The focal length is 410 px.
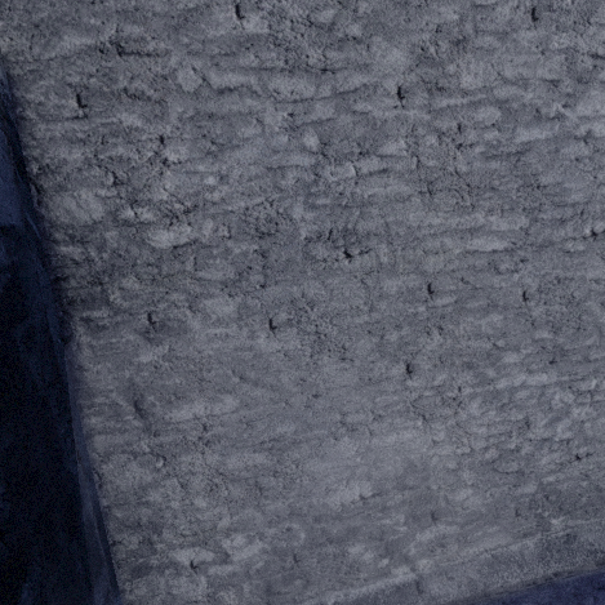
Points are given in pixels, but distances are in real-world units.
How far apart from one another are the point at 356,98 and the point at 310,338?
1367 mm

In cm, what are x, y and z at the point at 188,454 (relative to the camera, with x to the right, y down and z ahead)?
(-66, 91, 255)

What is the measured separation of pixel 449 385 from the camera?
2633 mm

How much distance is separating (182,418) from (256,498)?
2.33ft

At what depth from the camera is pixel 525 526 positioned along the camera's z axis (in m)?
2.96

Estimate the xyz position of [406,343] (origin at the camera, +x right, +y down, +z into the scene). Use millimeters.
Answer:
(662, 256, 2539)

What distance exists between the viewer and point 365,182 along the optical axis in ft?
7.54

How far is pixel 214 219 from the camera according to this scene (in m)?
2.26

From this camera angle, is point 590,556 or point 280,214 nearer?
point 280,214

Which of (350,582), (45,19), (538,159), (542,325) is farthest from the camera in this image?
(350,582)

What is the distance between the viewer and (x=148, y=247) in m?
2.26

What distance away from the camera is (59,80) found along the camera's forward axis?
81.0 inches

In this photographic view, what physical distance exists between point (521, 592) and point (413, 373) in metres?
1.85

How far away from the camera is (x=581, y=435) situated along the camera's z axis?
284 cm

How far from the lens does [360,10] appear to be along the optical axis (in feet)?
6.91

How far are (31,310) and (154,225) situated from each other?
688 millimetres

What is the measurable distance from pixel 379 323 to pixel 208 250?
108 cm

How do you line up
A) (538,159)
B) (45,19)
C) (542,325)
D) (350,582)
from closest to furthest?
(45,19)
(538,159)
(542,325)
(350,582)

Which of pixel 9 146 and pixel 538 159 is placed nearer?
pixel 9 146

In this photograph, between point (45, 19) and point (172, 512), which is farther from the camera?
point (172, 512)

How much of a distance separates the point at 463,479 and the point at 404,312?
1303mm

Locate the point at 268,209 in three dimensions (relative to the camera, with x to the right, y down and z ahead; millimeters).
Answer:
(-174, -512, 2279)

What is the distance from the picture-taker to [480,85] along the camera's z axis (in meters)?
2.24
